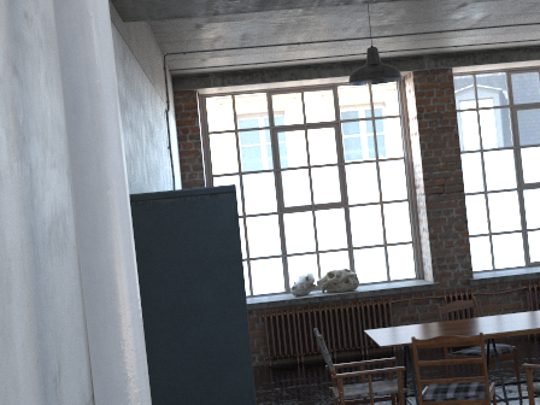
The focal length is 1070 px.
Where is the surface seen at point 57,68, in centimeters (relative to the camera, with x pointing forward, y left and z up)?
(381, 75, 48)

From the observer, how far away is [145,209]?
5324 mm

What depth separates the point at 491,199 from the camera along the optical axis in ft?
49.7

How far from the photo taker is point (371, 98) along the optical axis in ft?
49.4

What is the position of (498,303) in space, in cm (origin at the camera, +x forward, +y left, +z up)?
(1437, -309, -136)

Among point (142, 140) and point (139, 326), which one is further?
point (142, 140)

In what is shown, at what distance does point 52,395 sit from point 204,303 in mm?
2204

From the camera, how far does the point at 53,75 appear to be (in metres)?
3.71

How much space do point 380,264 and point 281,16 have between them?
5.86 metres

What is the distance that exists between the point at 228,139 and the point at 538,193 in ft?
14.8

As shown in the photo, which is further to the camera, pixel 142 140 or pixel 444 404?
pixel 444 404

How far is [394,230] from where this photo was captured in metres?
15.1

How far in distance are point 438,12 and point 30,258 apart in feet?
27.1

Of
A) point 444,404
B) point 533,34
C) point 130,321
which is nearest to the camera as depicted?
point 130,321

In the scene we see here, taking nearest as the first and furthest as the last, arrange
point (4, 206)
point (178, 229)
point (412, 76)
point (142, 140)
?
point (4, 206)
point (178, 229)
point (142, 140)
point (412, 76)

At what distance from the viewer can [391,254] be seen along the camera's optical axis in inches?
594

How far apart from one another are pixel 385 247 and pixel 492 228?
62.2 inches

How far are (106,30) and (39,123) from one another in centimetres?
52

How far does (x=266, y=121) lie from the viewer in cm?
1502

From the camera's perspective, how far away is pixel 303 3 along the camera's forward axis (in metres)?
6.77

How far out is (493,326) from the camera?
366 inches

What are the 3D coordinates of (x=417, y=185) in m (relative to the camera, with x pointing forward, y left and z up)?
(14.79, -2.06, 0.24)

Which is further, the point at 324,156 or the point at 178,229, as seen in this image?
the point at 324,156
